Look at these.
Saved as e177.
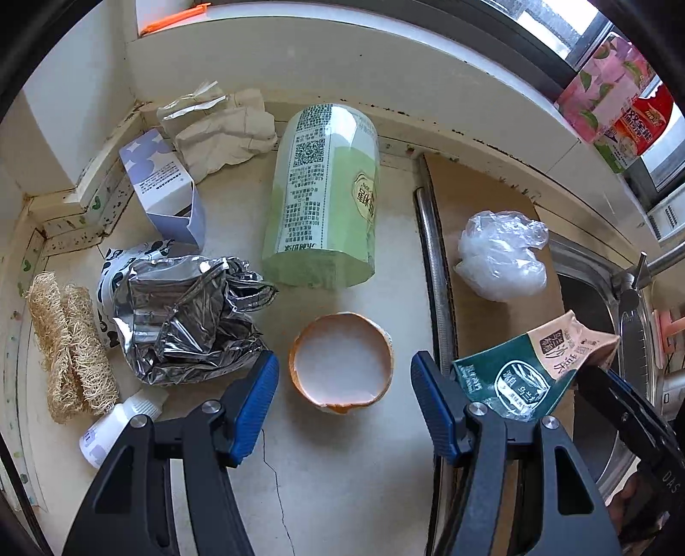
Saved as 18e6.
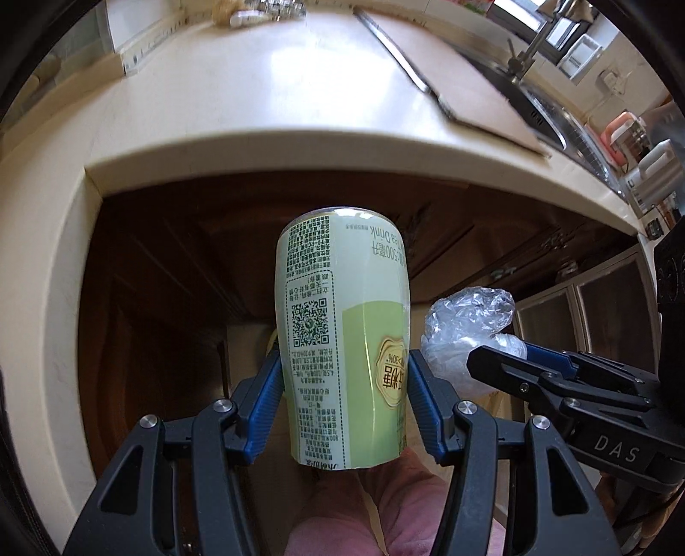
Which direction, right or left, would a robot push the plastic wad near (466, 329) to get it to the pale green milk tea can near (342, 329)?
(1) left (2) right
(1) left
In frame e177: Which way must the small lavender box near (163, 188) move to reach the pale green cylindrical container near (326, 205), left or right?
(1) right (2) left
(1) right
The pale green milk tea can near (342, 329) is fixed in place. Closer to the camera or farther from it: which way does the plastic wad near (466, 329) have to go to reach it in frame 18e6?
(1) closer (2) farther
(1) closer
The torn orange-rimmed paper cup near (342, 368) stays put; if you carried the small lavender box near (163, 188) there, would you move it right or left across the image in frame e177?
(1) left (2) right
(2) right
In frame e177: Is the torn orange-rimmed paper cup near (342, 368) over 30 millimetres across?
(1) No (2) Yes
(2) Yes
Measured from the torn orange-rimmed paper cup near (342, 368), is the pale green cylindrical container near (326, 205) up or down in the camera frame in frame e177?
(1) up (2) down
(1) up
